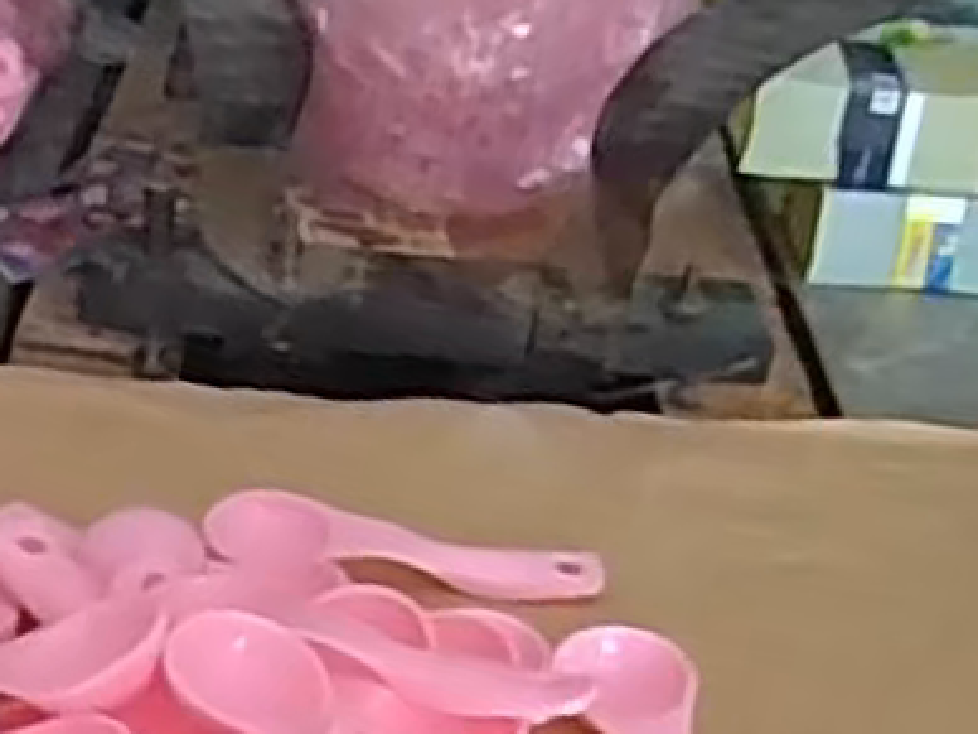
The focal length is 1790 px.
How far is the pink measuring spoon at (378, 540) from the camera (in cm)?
50.9
